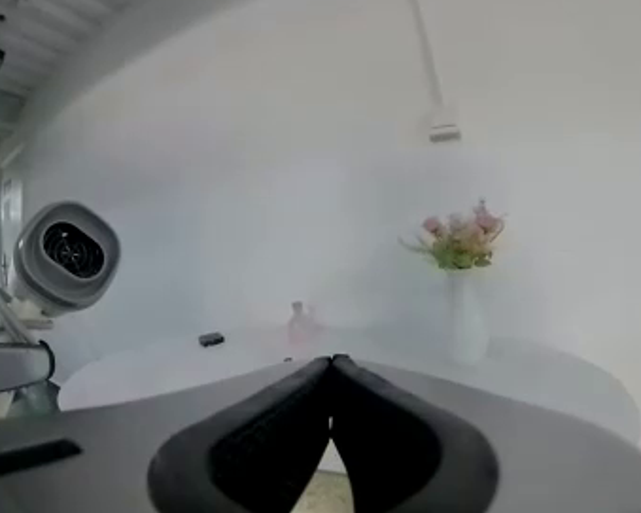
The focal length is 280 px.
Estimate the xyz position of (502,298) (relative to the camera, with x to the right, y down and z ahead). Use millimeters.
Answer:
(492, 126, 701)

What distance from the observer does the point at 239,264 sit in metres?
0.978

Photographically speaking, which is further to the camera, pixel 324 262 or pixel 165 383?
pixel 324 262

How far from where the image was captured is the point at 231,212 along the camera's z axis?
0.973 meters

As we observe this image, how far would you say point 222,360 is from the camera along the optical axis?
0.712 m

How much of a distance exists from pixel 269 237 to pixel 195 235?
0.325 metres

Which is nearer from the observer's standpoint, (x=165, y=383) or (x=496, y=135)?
(x=165, y=383)

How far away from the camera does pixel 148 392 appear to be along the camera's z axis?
54.7 cm

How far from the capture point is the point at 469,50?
646mm

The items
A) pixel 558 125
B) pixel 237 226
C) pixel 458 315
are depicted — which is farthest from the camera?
pixel 237 226

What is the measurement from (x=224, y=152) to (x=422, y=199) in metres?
0.708

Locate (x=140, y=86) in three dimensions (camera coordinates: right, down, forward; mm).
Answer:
(-895, -799, 1118)

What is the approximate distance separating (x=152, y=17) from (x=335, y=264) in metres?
1.595

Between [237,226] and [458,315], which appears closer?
[458,315]

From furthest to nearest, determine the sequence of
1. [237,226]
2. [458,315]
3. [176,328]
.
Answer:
1. [176,328]
2. [237,226]
3. [458,315]

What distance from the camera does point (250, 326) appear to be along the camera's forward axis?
0.985m

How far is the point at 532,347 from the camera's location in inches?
20.95

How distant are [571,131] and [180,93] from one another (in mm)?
1423

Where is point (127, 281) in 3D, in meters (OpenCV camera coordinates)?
(-0.903, 0.136, 1.219)

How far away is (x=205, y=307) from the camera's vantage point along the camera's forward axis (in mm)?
1051

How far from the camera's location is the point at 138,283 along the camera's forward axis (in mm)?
1187

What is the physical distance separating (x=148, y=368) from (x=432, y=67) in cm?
114.5

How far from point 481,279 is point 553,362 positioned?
0.308m
